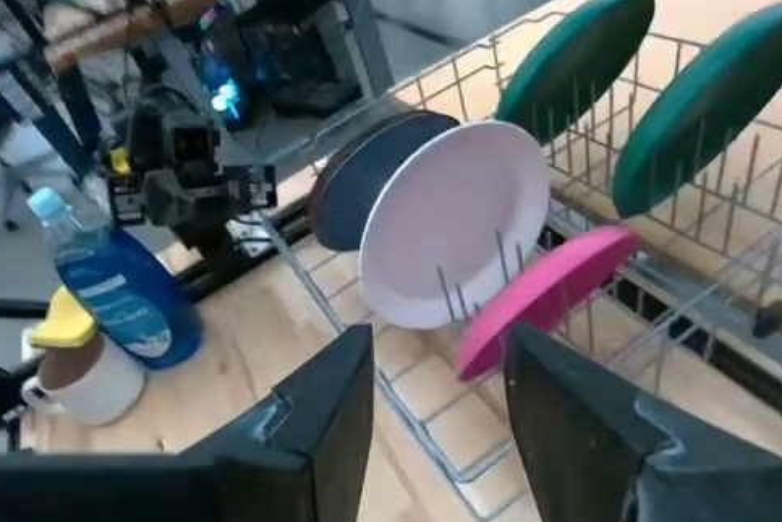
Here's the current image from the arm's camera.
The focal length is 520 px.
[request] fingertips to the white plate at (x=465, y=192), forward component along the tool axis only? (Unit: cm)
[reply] 41.2
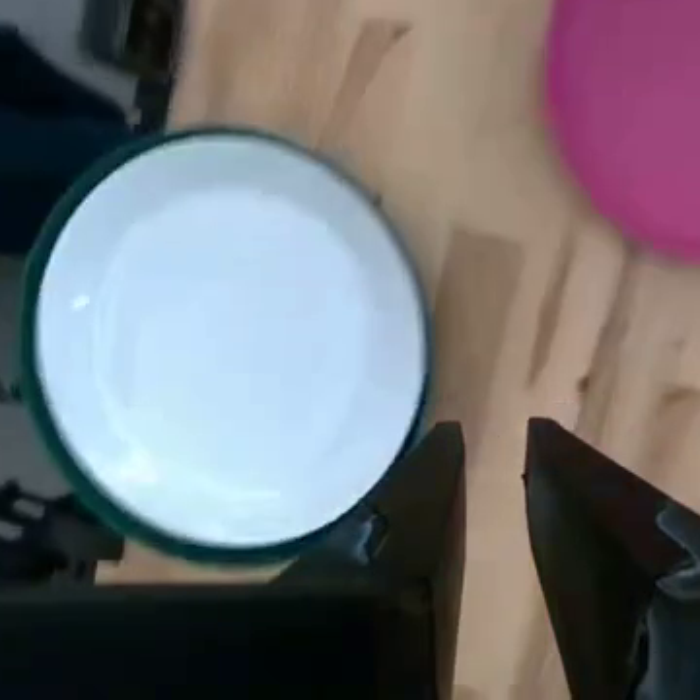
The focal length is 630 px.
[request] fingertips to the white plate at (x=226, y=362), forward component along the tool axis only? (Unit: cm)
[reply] 26.2
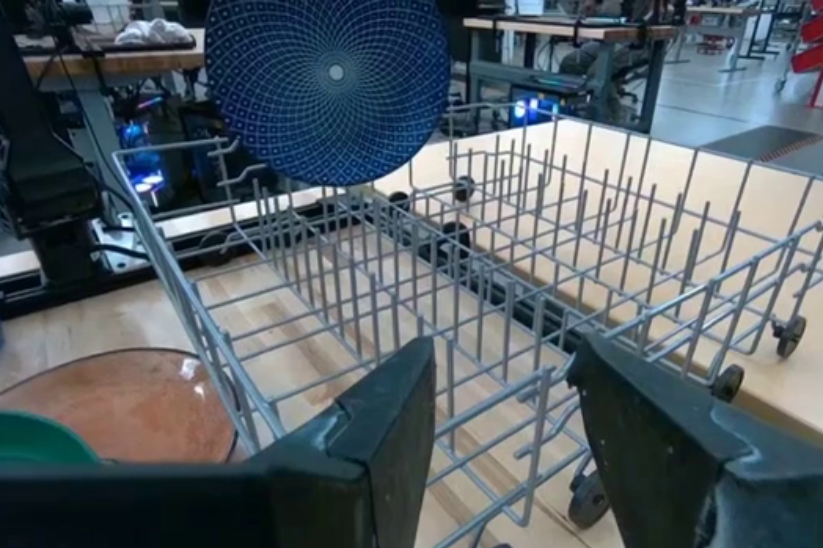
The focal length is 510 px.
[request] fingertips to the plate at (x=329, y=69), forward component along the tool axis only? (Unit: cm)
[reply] 41.1
